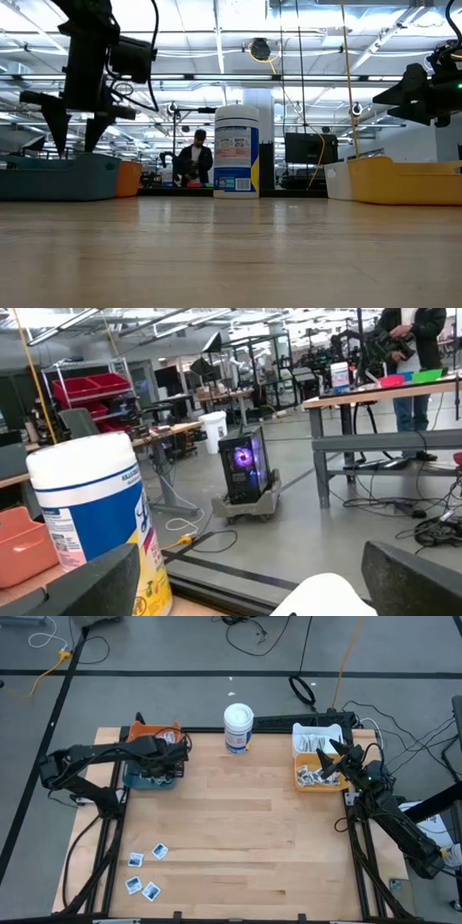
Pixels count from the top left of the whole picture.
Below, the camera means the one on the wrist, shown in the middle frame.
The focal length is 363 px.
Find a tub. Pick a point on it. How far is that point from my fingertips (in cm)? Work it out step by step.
Where the fingertips would meet: pixel (249, 555), depth ≈ 10.9 cm
Tub: pixel (92, 527), depth ≈ 33.4 cm
Ahead = object depth − fingertip depth = 33.4 − 10.9 = 22.5 cm
Right of the fingertips ≈ -12.4 cm
Down from the fingertips ≈ 1.3 cm
Distance = √(ahead² + right² + down²) = √(22.5² + (-12.4)² + 1.3²) = 25.7 cm
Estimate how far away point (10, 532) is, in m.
0.728
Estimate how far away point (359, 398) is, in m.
1.656
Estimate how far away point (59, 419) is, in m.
2.726
